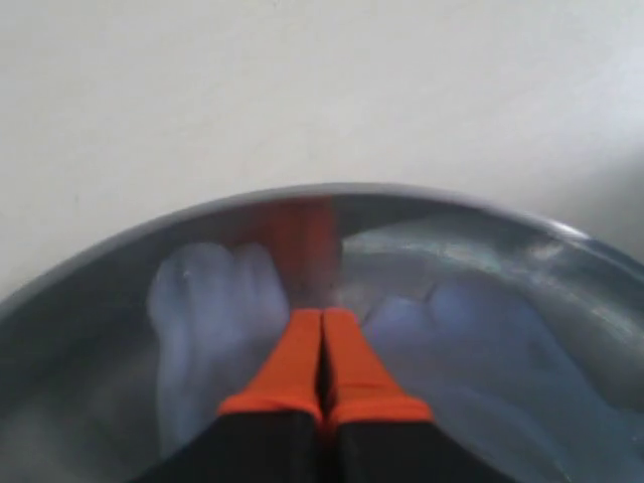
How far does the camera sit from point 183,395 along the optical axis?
0.401 ft

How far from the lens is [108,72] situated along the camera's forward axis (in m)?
0.14

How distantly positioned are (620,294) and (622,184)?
32 millimetres

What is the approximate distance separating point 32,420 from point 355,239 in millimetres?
88

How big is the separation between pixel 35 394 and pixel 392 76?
12.3 cm

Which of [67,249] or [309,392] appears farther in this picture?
[67,249]

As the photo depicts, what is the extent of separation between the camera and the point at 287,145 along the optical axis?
0.14m

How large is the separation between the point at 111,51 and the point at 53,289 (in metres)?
0.07

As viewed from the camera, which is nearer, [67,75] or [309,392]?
[309,392]

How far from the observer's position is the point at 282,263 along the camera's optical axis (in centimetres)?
12.6

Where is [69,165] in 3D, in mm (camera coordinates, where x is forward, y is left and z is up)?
(131, 66, 14)

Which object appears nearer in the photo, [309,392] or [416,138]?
[309,392]

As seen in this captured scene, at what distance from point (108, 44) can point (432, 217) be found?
0.326ft

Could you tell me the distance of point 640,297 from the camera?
0.13 metres

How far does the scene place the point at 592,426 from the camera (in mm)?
129

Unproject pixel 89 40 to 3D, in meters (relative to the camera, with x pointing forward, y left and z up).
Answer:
(0.136, 0.063, 0.048)

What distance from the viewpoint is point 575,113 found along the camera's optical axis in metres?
0.14

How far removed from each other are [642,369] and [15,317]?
15.7 cm

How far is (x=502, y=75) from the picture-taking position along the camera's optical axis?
146 millimetres

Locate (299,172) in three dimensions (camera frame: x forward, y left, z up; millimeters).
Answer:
(135, 6, 13)

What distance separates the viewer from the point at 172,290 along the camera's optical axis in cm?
12.4
